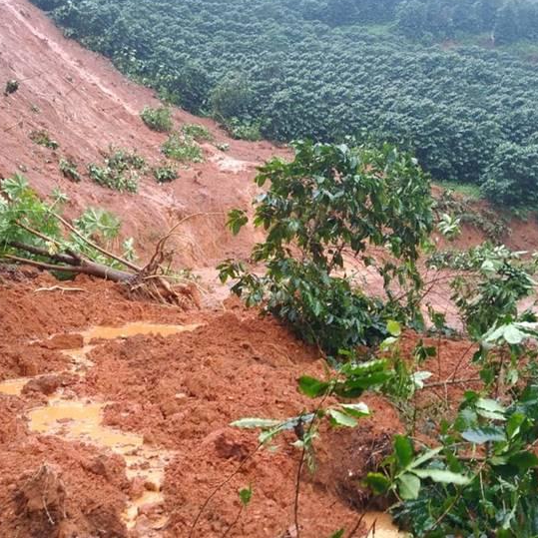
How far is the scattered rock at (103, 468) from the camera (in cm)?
287.5
